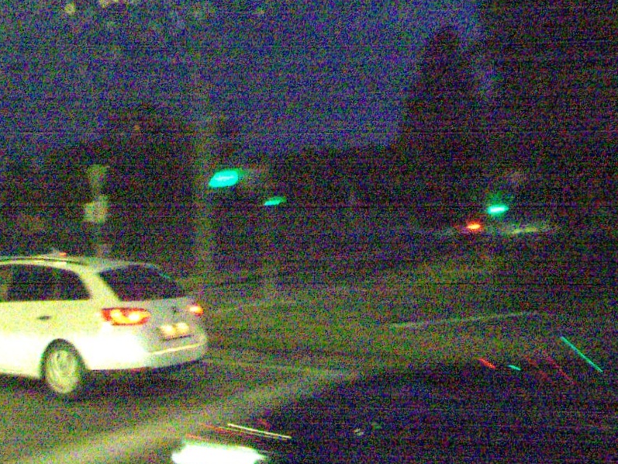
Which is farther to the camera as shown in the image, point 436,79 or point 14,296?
point 436,79

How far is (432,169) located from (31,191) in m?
25.3

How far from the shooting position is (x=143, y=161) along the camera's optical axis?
207 ft

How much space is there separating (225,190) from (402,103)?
24.8 meters

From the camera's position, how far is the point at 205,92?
1230 cm

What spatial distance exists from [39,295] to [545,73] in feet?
54.3

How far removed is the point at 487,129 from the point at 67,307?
898 inches

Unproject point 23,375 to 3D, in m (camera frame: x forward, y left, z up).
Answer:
(7.82, 3.04, -1.47)

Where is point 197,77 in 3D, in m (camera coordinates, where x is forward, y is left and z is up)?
(12.28, 1.83, 2.41)

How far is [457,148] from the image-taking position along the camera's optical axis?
33784 mm

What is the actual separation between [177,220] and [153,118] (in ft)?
34.4

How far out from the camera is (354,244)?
5703 cm

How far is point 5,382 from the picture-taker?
8.39 m

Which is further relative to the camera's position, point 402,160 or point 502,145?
point 402,160

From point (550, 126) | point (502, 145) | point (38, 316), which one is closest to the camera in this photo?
point (38, 316)

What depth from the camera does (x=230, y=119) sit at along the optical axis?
1237 cm

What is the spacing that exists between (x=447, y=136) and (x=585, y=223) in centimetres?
659

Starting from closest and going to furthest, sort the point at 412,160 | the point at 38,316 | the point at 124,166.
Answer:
the point at 38,316 < the point at 412,160 < the point at 124,166

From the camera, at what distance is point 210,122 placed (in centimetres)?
1219

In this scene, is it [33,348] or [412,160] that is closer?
[33,348]

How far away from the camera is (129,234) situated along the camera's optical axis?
54.4m

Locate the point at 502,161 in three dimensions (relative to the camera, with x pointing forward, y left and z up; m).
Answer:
(26.50, -6.45, 2.29)

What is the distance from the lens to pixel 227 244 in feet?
189
